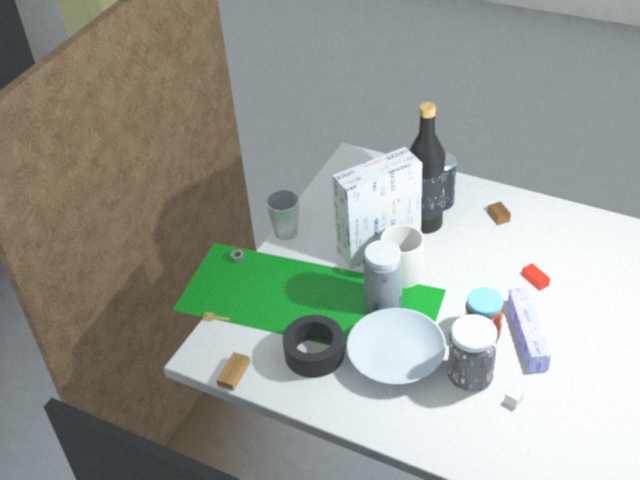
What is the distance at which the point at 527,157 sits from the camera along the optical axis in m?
3.276

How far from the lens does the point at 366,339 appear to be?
170.5 centimetres

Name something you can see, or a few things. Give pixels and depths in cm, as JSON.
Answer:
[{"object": "cup", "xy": [284, 213], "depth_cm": 187.3}]

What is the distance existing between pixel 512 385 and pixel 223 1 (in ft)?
10.284

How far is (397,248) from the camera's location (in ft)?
5.554

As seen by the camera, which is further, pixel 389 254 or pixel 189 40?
pixel 189 40

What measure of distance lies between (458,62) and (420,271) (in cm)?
215.4

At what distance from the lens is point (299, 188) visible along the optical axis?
3.229 meters

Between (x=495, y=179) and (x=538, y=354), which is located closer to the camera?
(x=538, y=354)

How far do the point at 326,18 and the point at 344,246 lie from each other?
8.123ft

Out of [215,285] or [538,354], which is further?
[215,285]

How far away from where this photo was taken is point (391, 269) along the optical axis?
5.505ft

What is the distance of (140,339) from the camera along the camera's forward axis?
2197 millimetres

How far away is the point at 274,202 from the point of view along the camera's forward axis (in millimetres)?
1927

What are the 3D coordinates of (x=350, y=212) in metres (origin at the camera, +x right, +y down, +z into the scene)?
(0.059, -0.054, 1.758)

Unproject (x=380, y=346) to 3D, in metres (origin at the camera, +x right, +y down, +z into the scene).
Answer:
(0.114, 0.200, 1.699)

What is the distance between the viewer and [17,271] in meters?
1.728

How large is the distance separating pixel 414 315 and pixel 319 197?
1.433ft
